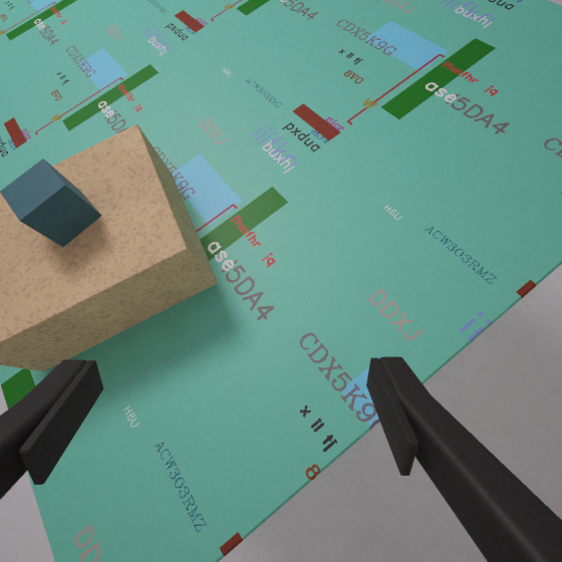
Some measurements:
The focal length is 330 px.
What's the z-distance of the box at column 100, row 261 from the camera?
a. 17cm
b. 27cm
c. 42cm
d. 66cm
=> b
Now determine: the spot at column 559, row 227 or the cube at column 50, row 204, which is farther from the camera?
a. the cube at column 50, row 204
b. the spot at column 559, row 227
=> b
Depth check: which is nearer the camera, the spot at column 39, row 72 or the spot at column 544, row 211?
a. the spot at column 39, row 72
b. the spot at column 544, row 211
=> b
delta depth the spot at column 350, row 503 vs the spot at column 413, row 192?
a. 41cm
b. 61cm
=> b
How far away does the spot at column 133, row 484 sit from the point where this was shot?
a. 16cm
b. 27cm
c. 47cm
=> b
